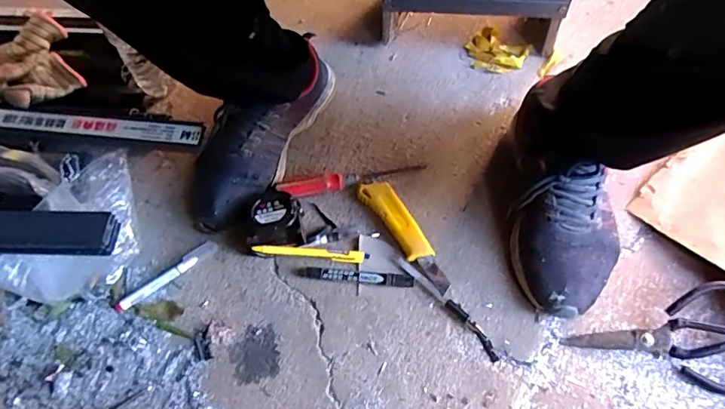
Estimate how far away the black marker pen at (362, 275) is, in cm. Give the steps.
Edge pixels: (296, 271), (414, 282)
True size across the view ≈ 13.8 cm
Apparent size = √((414 − 296)² + (282 − 271)²) = 119 px
Focal length ≈ 500 px
Depth = focal length × true size / apparent size = 500 × 13.8 / 119 = 58.0 cm
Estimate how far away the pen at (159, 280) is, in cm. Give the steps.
Edge pixels: (115, 310), (215, 243)
True size across the view ≈ 14.4 cm
Apparent size = √((215 − 115)² + (310 − 243)²) = 120 px
Depth = focal length × true size / apparent size = 500 × 14.4 / 120 = 60.0 cm
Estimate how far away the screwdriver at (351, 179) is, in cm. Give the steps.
Edge pixels: (280, 190), (427, 165)
True size across the view ≈ 19.2 cm
Apparent size = √((427 − 280)² + (190 − 165)²) = 149 px
Depth = focal length × true size / apparent size = 500 × 19.2 / 149 = 64.4 cm
